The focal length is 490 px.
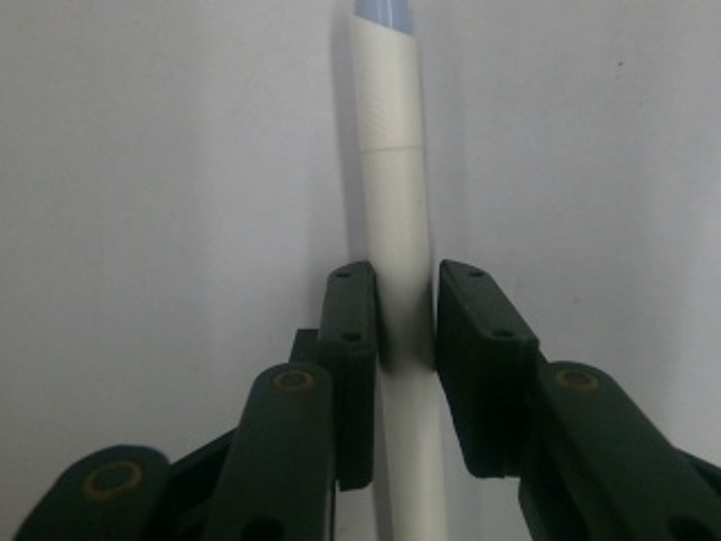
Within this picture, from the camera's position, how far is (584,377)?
67 mm

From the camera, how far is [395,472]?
0.099 m

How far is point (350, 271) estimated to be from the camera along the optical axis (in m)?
0.091

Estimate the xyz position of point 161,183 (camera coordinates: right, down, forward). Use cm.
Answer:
(-4.2, -1.8, 10.2)

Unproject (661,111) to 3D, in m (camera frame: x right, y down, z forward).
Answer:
(0.067, -0.036, 0.110)

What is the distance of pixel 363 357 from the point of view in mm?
67

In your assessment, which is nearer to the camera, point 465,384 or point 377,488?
point 465,384

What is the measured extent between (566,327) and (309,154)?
74 millimetres

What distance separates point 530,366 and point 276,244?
0.060 m

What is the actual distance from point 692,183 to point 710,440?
7.0cm

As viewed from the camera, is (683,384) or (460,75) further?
(683,384)

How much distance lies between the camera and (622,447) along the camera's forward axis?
54 millimetres

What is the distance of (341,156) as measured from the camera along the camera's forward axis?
0.105m

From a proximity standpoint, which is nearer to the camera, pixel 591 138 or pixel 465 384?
pixel 465 384

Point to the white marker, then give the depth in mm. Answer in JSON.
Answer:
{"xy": [399, 260], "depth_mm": 89}

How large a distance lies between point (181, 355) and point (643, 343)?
0.112 m

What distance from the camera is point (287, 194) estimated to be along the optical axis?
10.5 centimetres

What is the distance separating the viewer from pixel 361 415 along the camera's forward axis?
0.069 meters
